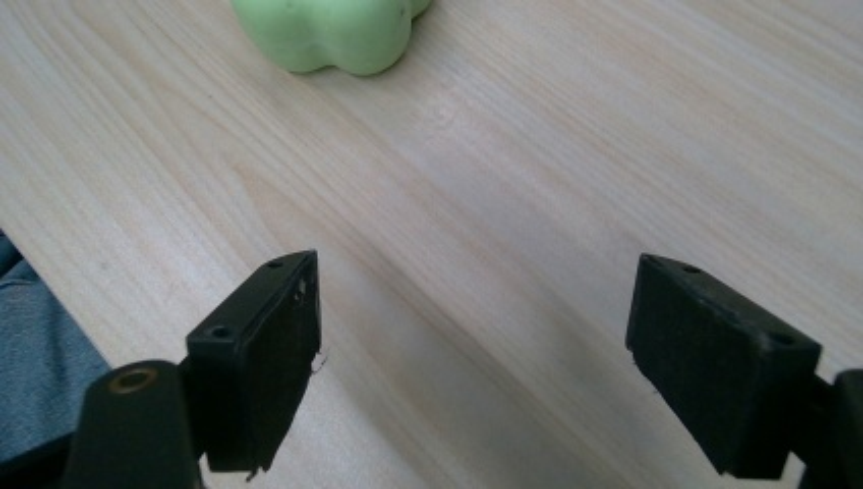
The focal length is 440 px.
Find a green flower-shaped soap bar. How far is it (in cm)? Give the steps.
Location: (312, 35)
Edge pixels: (251, 37), (408, 37)
Apparent size = 408 - 251 = 157 px
True size ≈ 4.7 cm
Depth = focal length * true size / apparent size = 440 * 4.7 / 157 = 13.2 cm
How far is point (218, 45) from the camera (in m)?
0.156
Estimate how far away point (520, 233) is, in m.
0.132
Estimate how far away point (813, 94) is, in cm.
13.5
